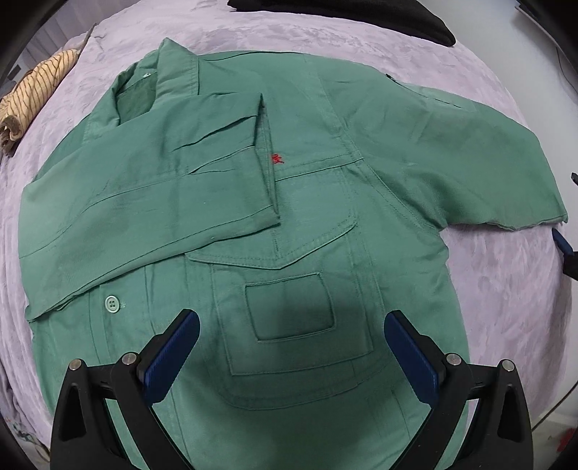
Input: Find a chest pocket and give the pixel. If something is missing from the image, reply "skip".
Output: <289, 307>
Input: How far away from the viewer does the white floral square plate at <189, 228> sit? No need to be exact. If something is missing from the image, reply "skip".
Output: skip
